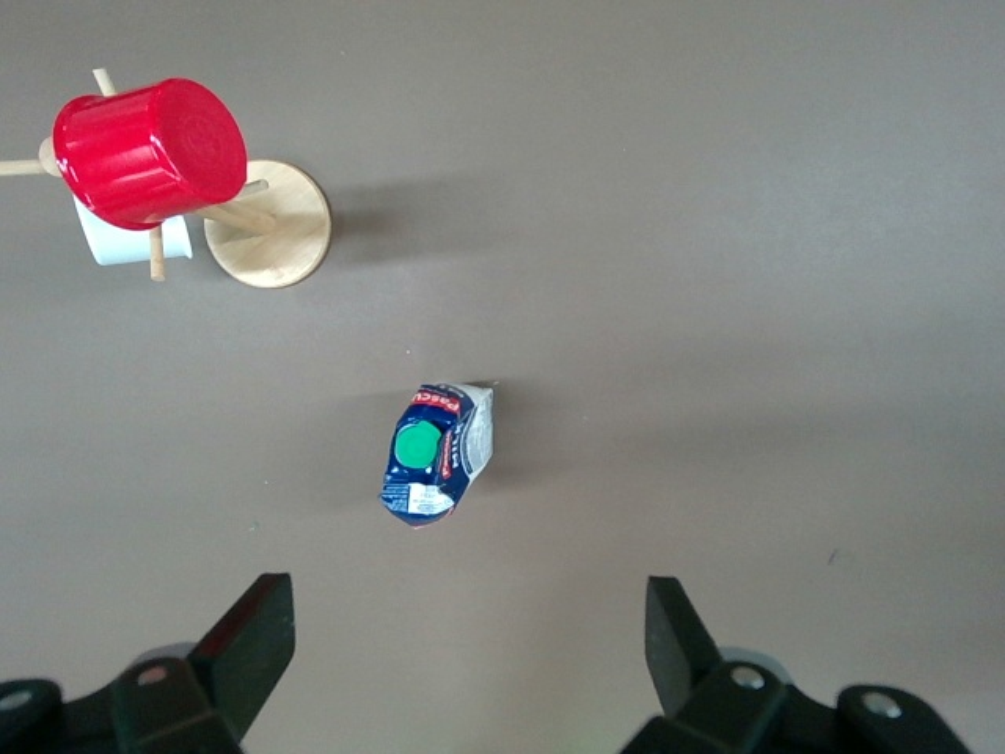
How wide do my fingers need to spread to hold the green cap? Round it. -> Around 0.03 meters
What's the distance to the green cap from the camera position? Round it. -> Around 0.45 meters
